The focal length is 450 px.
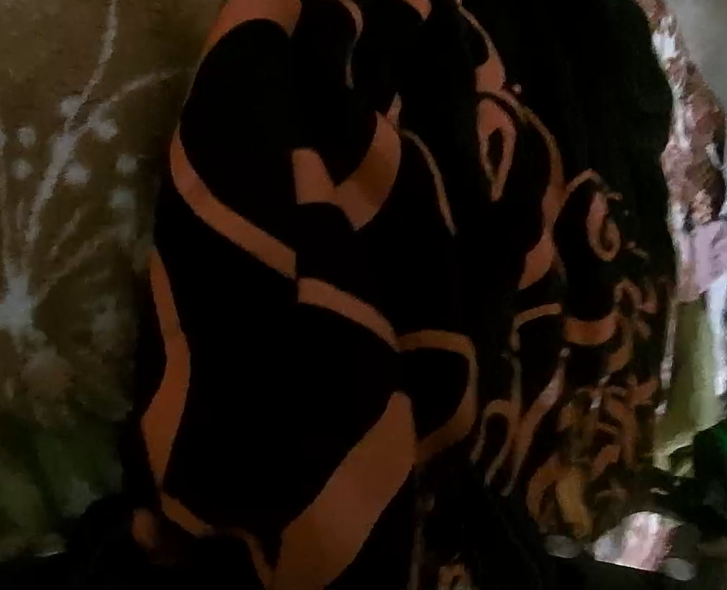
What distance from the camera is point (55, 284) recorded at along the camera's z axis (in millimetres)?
87

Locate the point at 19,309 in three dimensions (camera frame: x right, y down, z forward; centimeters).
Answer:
(-8.0, 0.1, 8.1)

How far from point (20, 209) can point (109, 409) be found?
0.182ft

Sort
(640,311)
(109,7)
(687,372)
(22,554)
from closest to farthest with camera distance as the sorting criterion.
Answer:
(22,554), (109,7), (640,311), (687,372)

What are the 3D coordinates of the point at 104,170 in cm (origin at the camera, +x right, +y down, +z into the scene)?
(-6.4, -3.4, 9.6)

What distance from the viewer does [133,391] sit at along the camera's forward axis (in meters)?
0.10

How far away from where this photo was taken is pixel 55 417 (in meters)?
0.09

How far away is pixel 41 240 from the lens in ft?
0.28

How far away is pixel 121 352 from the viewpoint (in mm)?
98

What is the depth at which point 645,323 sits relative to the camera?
0.37 meters

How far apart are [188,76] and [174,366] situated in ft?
0.28

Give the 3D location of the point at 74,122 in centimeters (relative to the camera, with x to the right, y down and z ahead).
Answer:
(-7.2, -4.7, 9.0)

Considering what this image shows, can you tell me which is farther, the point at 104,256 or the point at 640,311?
the point at 640,311

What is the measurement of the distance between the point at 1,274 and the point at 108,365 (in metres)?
0.04

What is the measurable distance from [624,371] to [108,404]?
1.210 ft

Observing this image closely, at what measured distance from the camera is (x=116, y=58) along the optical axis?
0.10 meters

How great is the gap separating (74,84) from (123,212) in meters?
0.04

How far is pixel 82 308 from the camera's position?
0.09 metres

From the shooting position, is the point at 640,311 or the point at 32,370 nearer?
the point at 32,370

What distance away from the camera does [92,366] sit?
0.303 ft

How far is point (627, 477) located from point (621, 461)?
0.089 ft

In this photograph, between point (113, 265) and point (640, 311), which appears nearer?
point (113, 265)

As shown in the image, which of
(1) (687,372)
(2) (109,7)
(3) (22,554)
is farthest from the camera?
(1) (687,372)
